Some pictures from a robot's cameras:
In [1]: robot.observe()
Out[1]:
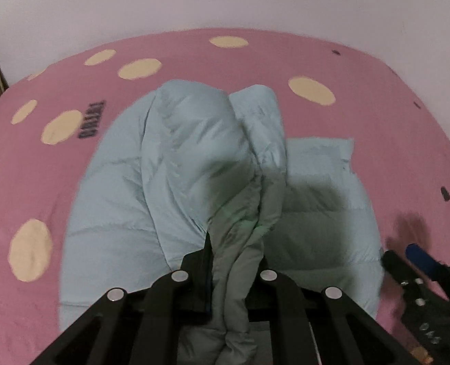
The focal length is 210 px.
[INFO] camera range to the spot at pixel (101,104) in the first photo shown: 35.5 cm.
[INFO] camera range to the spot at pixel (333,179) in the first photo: 21.6 cm.
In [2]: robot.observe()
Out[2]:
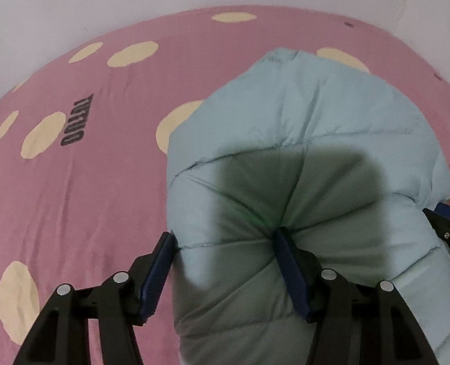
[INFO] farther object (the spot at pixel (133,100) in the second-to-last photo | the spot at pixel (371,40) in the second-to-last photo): The spot at pixel (371,40) in the second-to-last photo.
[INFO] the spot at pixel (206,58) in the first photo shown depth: 44.6 cm.
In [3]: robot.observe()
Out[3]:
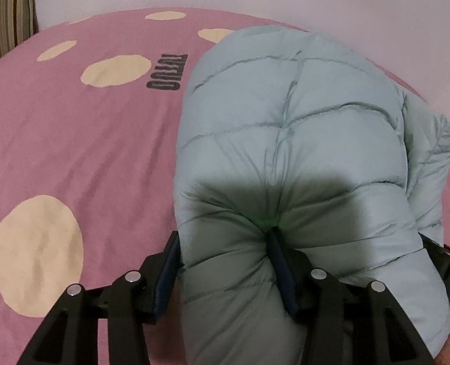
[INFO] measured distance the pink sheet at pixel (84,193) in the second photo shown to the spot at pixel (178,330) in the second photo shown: 16.5 cm.
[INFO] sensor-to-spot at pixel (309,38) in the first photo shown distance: 59.7 cm.
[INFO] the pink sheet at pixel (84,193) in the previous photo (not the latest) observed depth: 18.1 cm.
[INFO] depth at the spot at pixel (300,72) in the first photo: 43.6 cm.
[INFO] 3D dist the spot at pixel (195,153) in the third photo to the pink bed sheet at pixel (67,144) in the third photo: 14.5 cm.
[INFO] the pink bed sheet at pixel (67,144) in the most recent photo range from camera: 16.3 cm.
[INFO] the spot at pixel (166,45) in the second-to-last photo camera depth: 33.2 cm.
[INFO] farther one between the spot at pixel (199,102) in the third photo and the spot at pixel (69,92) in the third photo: The spot at pixel (69,92) in the third photo.
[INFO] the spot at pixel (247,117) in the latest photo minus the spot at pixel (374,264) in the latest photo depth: 4.1 cm.
